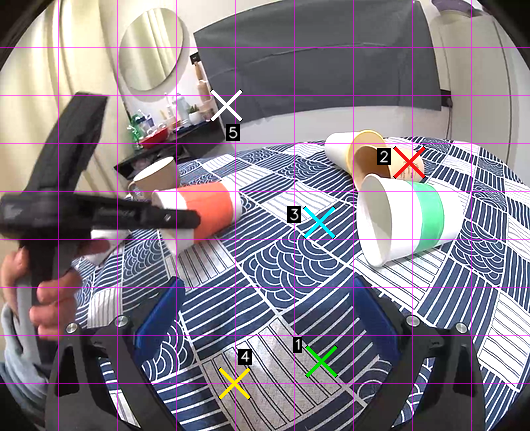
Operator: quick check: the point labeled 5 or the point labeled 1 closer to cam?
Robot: point labeled 1
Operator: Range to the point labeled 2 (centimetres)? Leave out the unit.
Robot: 19
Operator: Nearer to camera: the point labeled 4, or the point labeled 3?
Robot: point labeled 4
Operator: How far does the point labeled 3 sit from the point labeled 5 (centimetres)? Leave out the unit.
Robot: 98
